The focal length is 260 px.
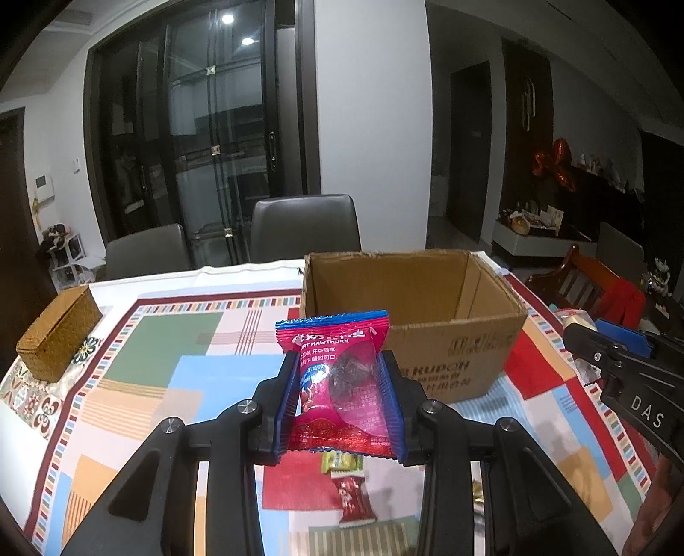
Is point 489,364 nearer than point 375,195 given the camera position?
Yes

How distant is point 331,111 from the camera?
106.9 centimetres

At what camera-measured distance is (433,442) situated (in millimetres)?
61

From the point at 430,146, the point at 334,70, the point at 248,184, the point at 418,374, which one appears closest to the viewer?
the point at 418,374

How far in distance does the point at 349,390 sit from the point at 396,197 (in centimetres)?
138.0

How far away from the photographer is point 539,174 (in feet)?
5.863

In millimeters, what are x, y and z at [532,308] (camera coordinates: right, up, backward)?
(422, -39, -460)

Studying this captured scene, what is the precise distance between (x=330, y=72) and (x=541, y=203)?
236.1cm

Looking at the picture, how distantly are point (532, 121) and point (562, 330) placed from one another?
2.453 metres

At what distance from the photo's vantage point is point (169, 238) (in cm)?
71.5

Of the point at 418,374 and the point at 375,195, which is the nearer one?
the point at 418,374

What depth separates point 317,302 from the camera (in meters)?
0.371

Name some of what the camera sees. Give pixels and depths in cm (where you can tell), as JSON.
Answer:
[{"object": "woven box", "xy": [58, 340]}, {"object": "open cardboard box", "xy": [445, 342], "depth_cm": 22.7}, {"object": "pink hawthorn snack packet", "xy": [338, 381], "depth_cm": 9.6}, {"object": "patterned tablecloth", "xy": [171, 351], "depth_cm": 39.4}]

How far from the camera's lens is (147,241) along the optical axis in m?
0.700

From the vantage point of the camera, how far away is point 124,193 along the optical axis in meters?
1.393

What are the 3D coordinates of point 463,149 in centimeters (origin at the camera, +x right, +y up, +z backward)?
(153.8, 175.0, -264.5)

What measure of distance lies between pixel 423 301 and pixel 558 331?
1.055 ft

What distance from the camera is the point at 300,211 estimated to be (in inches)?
35.01
